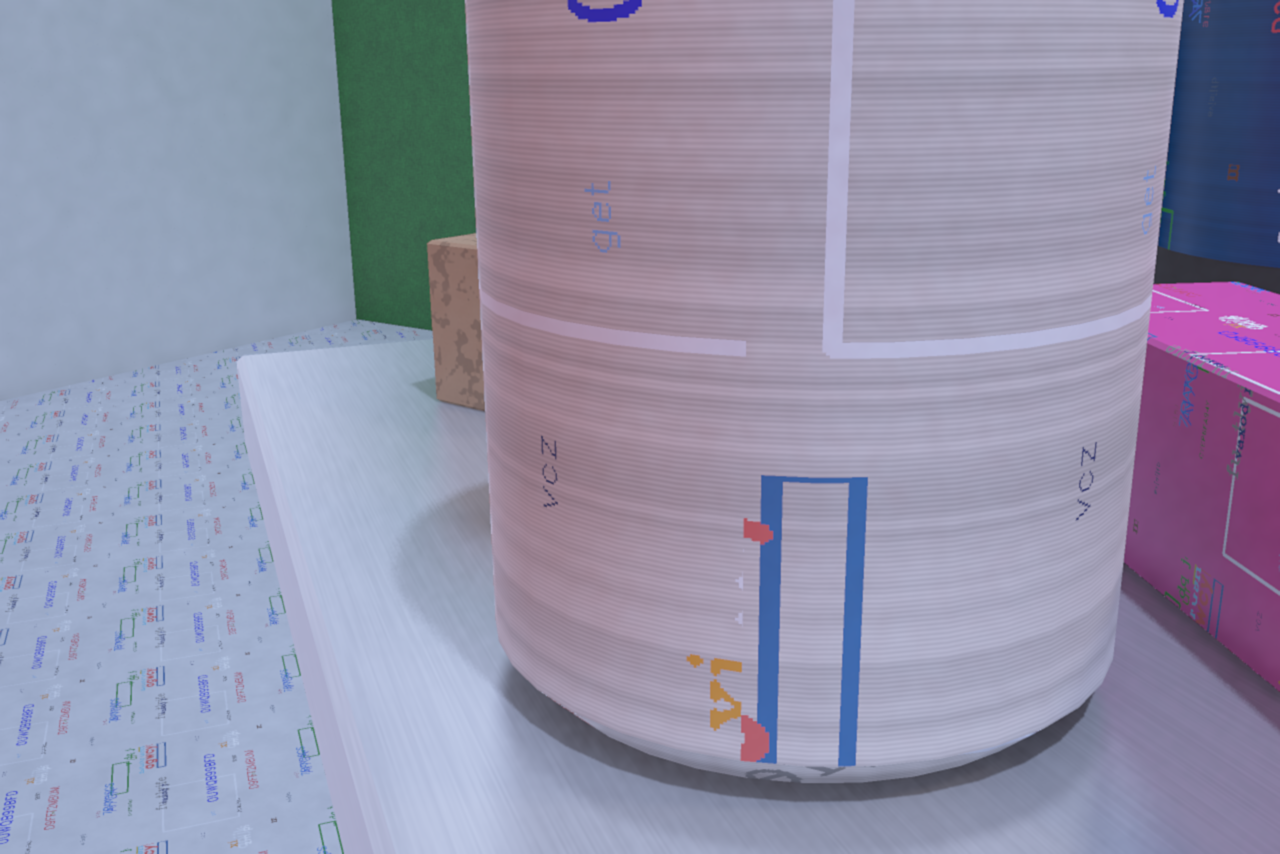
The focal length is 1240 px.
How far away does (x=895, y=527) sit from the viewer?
135 mm

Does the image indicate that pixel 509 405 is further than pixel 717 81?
Yes

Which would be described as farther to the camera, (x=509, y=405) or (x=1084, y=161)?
(x=509, y=405)

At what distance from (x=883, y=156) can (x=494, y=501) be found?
72 mm

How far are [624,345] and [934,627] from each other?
4.7 centimetres

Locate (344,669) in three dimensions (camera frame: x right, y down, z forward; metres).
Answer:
(-0.043, 0.035, 0.180)

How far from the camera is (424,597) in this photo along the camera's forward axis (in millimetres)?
204

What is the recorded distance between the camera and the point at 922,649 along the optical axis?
13.9 cm

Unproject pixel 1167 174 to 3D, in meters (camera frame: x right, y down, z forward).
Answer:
(0.124, -0.059, 0.291)

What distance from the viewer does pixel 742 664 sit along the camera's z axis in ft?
0.461

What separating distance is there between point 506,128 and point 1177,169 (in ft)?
0.660

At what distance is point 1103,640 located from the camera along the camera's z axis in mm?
158

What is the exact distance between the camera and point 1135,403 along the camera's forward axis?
0.502 feet

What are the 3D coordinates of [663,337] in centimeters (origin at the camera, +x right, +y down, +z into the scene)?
(0.3, -1.0, 13.3)

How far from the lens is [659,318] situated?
0.436 ft

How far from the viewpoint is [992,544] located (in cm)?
13.8

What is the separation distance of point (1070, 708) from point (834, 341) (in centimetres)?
6.0

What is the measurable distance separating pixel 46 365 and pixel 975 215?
381.3 cm

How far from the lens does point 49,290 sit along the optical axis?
3.498 m

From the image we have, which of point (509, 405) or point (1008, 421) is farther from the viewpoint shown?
point (509, 405)

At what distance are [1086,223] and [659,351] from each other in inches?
1.88
